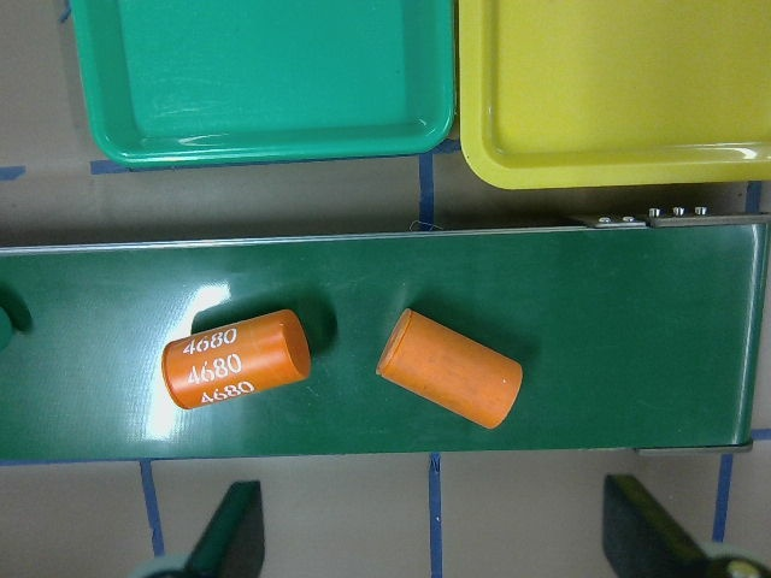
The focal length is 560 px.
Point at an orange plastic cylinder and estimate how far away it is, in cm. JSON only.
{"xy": [435, 361], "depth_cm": 33.7}
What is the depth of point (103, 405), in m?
0.388
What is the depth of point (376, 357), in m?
0.374
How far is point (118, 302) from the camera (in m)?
0.370
